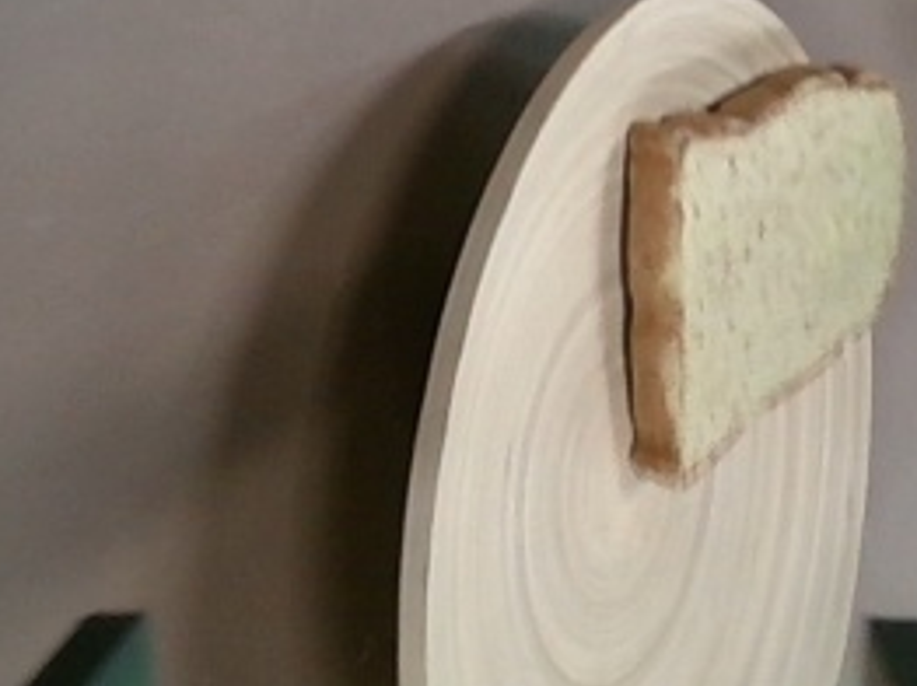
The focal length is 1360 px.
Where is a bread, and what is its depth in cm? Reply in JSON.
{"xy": [764, 194], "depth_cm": 42.9}
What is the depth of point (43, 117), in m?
0.248
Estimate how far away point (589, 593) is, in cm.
39.9
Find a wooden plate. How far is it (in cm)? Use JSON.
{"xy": [624, 642], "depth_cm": 41.7}
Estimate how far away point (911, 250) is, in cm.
74.0
